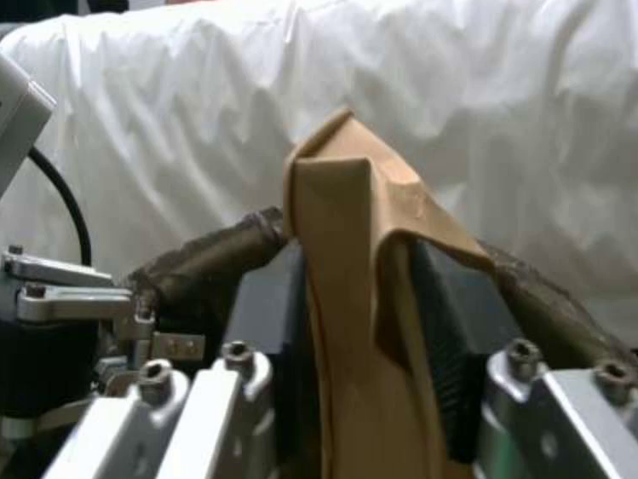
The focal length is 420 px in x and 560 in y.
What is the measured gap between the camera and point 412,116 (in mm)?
369

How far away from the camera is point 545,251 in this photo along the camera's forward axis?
355 millimetres

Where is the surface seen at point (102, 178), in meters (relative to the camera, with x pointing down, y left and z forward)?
(-0.044, 0.211, 0.406)

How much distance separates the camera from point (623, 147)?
1.095 ft

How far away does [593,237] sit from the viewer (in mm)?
347

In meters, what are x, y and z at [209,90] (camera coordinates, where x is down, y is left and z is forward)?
(-0.104, 0.102, 0.392)

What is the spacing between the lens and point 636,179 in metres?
0.333

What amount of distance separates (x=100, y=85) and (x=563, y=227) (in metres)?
0.438

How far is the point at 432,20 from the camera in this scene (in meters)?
0.373

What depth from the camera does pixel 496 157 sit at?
354 millimetres

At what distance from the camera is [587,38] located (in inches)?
13.50

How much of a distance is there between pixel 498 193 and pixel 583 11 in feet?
0.434

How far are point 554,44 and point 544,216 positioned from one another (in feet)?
0.354

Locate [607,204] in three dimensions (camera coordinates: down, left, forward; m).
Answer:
(-0.022, -0.242, 0.341)

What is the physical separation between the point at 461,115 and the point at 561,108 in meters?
0.081

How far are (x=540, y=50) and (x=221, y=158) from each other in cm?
28.8

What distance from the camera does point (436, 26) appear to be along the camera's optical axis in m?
0.371

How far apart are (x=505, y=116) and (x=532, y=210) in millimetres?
65
